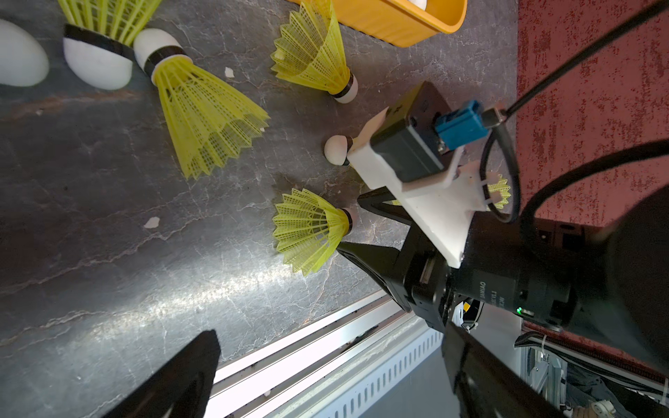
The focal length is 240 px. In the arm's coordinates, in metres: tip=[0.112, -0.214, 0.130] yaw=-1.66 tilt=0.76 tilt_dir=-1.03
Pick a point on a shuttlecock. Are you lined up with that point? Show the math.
Shuttlecock: at (214, 119)
Spot straight below the gripper: (240, 268)
Gap right in the image ≈ -0.028 m
Gap up in the image ≈ 0.093 m
Image right, in the arm's axes = (cos(yaw), sin(yaw)) = (cos(-1.66), sin(-1.66)) = (-0.089, -0.996)
Image up, in the arm's axes = (-sin(yaw), cos(yaw)) = (0.996, -0.089)
Move = gap right × image right + gap up × image up = -0.028 × (-0.089, -0.996) + 0.093 × (0.996, -0.089) = (0.095, 0.020) m
Target = tip + move = (0.112, -0.214) + (0.095, 0.020) = (0.207, -0.194) m
Length of the move = √(0.095² + 0.020²) = 0.097 m
Lined up (within 0.02 m)? 0.097 ≥ 0.02, so no
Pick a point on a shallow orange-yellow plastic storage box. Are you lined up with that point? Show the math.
Shallow orange-yellow plastic storage box: at (393, 21)
Spot straight below the gripper: (240, 268)
Gap right in the image ≈ 0.134 m
Gap up in the image ≈ 0.211 m
Image right, in the arm's axes = (cos(yaw), sin(yaw)) = (cos(-1.66), sin(-1.66)) = (-0.089, -0.996)
Image up, in the arm's axes = (-sin(yaw), cos(yaw)) = (0.996, -0.089)
Move = gap right × image right + gap up × image up = 0.134 × (-0.089, -0.996) + 0.211 × (0.996, -0.089) = (0.198, -0.152) m
Target = tip + move = (0.112, -0.214) + (0.198, -0.152) = (0.310, -0.366) m
Length of the move = √(0.198² + (-0.152)²) = 0.250 m
Lined up (within 0.02 m)? 0.250 ≥ 0.02, so no
